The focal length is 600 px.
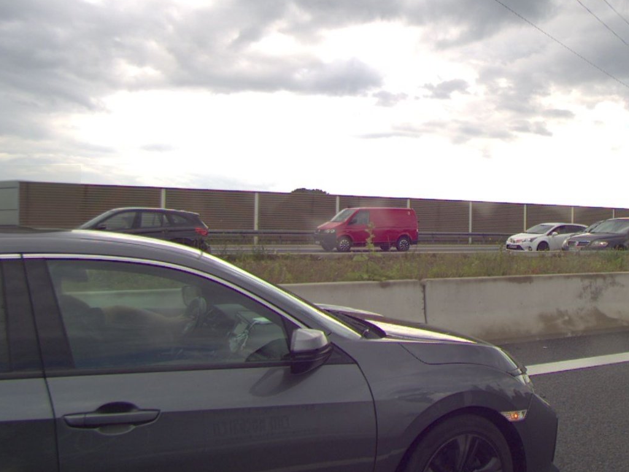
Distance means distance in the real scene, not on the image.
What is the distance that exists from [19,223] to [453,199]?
2511 centimetres

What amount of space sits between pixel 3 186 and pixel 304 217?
14885mm

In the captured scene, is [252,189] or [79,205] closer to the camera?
[79,205]

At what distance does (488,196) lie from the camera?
135 ft

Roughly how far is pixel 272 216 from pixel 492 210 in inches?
635

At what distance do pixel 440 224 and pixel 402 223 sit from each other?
513 inches

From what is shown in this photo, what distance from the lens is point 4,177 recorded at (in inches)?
1188

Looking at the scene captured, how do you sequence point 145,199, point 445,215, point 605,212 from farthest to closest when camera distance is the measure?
point 605,212 > point 445,215 > point 145,199

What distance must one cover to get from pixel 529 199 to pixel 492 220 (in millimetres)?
3954

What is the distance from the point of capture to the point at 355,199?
37.2 m

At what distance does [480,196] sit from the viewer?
41.0m

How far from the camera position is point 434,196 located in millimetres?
39352

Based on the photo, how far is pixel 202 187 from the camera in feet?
110

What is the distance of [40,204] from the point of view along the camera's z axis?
101 feet

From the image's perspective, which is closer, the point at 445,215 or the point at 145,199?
the point at 145,199

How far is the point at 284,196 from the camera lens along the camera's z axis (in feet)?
116

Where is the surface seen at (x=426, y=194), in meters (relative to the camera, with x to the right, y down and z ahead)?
(7.40, -2.66, 39.15)

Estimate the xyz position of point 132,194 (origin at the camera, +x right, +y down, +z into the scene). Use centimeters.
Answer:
(-913, -208, 3228)

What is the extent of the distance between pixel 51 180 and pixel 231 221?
1741 centimetres

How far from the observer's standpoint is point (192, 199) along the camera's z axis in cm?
3343

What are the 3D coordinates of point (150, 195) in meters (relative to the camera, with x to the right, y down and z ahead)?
(-8.33, -2.07, 32.60)

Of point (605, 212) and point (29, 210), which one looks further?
point (605, 212)

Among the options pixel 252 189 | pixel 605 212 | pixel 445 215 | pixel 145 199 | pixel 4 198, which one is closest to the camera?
pixel 4 198
